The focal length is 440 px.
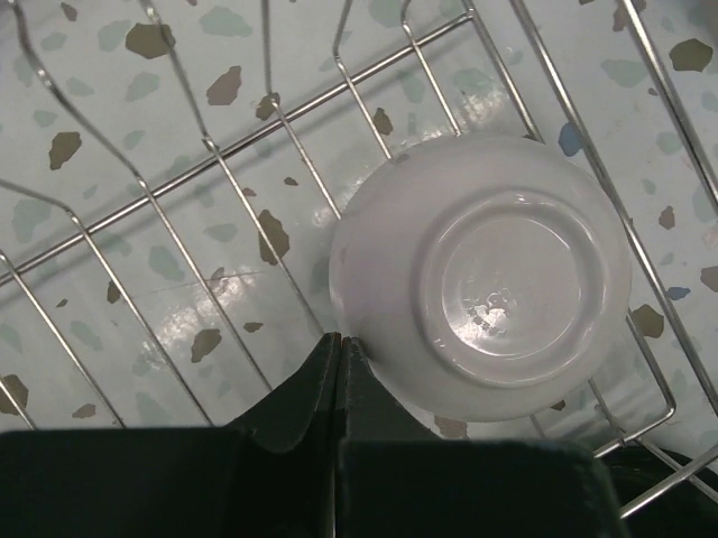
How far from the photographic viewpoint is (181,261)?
201 millimetres

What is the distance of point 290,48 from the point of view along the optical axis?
197 mm

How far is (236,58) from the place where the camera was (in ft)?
0.643

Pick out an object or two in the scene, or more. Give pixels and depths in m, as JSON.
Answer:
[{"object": "upturned white bowl", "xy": [482, 275], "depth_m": 0.123}]

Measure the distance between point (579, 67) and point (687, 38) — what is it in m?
0.055

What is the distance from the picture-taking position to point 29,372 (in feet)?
0.658

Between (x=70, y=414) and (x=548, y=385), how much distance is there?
0.688 feet

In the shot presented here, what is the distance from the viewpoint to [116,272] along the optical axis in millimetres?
200

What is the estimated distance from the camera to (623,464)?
201 mm

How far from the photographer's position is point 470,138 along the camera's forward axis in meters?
0.135

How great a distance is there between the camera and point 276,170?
7.91 inches

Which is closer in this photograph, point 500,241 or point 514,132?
point 500,241

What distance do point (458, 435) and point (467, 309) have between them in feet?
0.385

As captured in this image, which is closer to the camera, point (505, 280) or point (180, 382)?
point (505, 280)

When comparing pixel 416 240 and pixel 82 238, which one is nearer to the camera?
pixel 416 240

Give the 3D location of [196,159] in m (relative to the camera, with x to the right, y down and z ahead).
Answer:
(-0.077, -0.051, 0.198)

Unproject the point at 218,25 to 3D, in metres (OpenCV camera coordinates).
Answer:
(-0.066, -0.111, 0.194)

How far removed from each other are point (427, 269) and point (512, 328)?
0.097ft
